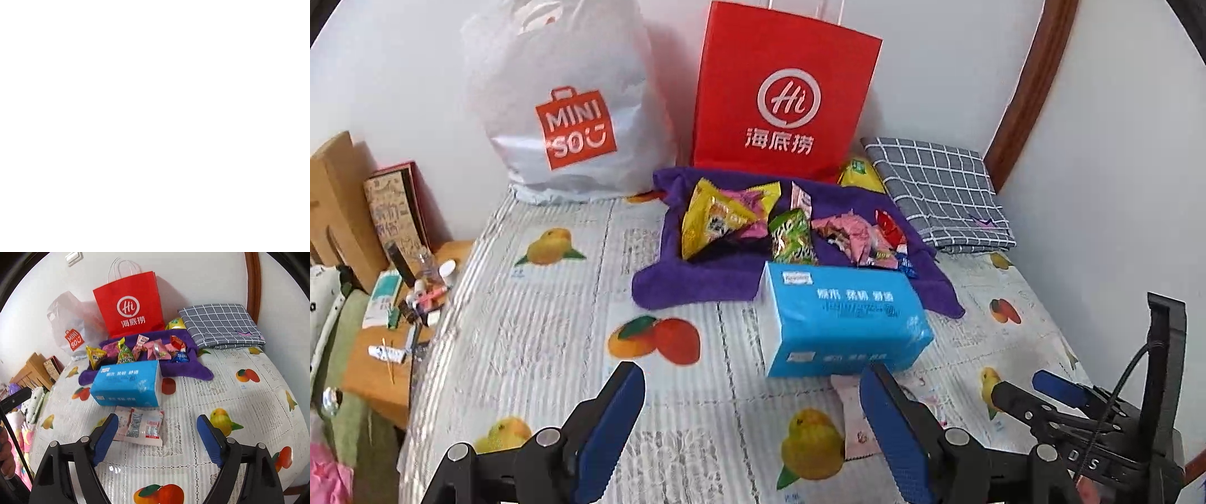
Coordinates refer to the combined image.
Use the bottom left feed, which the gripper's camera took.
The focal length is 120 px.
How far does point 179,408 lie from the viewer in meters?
0.24

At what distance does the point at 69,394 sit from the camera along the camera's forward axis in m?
0.33

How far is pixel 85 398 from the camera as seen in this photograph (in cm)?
30.5

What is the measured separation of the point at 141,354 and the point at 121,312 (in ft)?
0.61

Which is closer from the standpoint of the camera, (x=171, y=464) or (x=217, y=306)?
(x=171, y=464)

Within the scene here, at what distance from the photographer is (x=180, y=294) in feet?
1.33

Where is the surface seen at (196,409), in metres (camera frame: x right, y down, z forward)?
(0.078, 0.053, 0.231)

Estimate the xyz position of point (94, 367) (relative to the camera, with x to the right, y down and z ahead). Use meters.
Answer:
(-0.205, -0.054, 0.351)

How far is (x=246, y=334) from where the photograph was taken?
0.34 m

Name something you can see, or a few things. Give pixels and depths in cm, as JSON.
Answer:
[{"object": "purple towel", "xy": [194, 370], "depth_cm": 27.5}, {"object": "table", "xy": [222, 388], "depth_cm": 25.2}, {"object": "checked cloth", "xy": [221, 323], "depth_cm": 38.3}]

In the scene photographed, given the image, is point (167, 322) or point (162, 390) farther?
point (167, 322)

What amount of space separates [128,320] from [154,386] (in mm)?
323

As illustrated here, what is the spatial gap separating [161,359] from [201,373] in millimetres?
113

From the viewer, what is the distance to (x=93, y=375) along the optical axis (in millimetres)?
325

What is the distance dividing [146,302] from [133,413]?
0.36 metres

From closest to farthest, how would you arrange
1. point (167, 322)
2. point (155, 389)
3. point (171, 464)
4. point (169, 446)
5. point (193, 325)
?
point (171, 464), point (169, 446), point (155, 389), point (193, 325), point (167, 322)

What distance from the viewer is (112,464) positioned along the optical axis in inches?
6.95

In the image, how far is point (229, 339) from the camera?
1.089 ft
